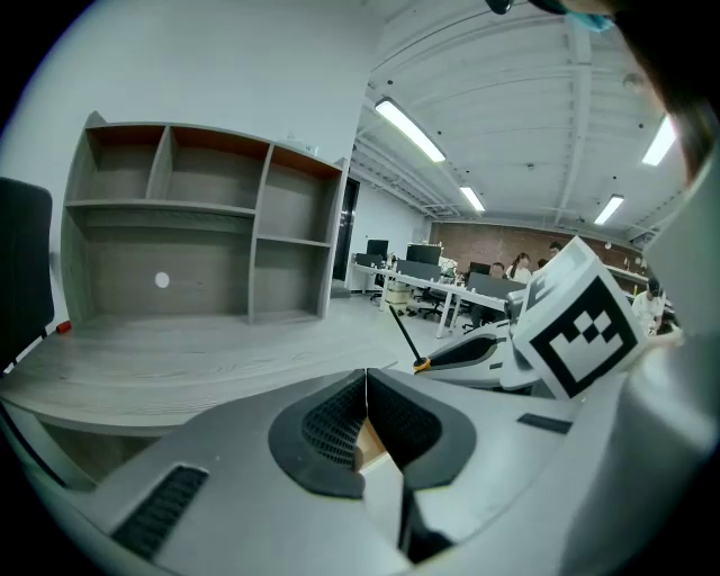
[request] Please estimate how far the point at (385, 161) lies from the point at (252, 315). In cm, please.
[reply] 322.1 cm
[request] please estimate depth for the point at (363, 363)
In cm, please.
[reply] 40.2 cm
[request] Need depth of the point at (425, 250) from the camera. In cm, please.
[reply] 252.6 cm
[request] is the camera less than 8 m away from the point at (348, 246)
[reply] yes
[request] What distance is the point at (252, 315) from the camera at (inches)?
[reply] 18.6 in
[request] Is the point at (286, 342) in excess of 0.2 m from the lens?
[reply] yes
